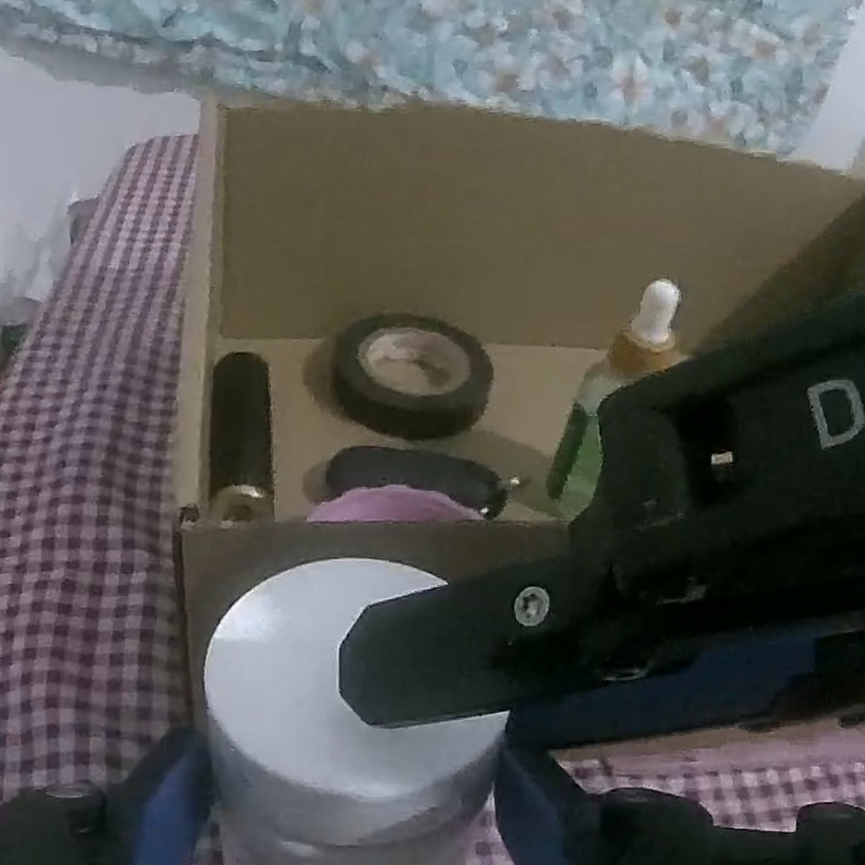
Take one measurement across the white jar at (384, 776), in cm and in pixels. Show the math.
Actual span ≈ 4.0 cm
Edge pixels: (218, 795), (495, 765)
Apparent span = √((495 - 218)² + (795 - 765)²) = 279 px
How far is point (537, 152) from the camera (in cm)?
32.1
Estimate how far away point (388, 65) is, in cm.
86.1
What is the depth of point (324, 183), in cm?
32.3
